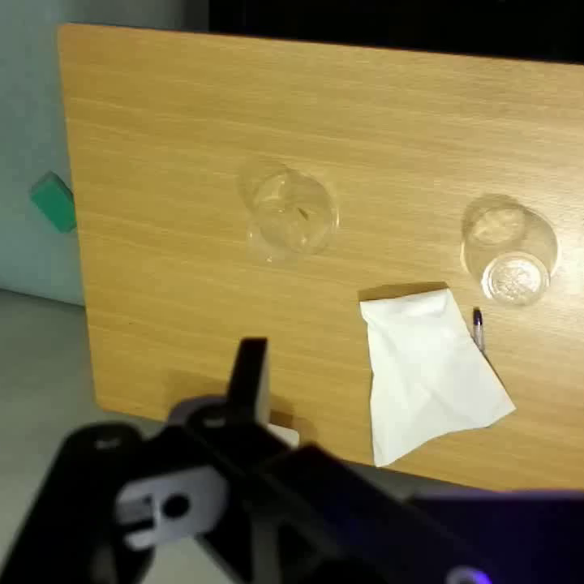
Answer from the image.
Which way should the camera pan to bring the white cloth at x=438, y=392 to the centre of the view, right or left?
right
Gust hitting the cup on its centre-facing side: would it move right or left in the photo?
right
